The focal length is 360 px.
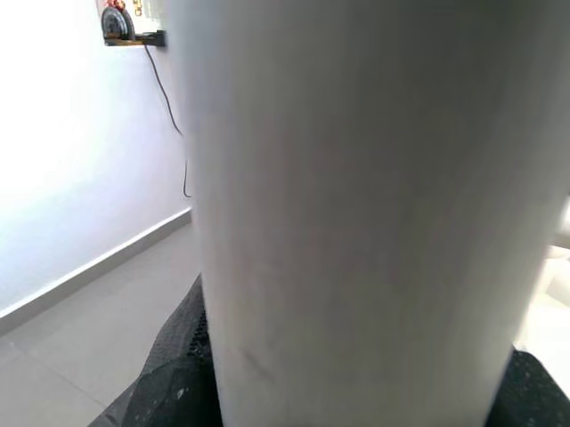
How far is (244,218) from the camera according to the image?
5.3cm

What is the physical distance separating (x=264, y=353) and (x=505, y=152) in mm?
46

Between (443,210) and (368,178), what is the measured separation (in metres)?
0.011

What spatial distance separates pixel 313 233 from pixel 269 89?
0.020 m

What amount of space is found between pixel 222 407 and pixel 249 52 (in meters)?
0.058

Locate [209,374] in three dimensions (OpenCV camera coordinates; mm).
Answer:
(-13, 29, 64)

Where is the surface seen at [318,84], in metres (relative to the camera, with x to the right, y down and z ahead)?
(0.004, -0.015, 0.044)

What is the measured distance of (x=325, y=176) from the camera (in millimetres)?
47

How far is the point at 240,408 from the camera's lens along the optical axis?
0.063m

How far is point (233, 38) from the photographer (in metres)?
0.045

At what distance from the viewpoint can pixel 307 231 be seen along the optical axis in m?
0.050

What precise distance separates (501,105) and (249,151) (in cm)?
3.2

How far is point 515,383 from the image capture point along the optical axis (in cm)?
6.5

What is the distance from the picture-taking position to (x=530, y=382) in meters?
0.064

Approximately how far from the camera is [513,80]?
44mm

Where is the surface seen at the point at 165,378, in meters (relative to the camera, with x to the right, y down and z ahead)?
(-0.020, 0.028, 0.062)

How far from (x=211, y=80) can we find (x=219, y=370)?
0.048 m

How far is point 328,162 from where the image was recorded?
0.151 feet
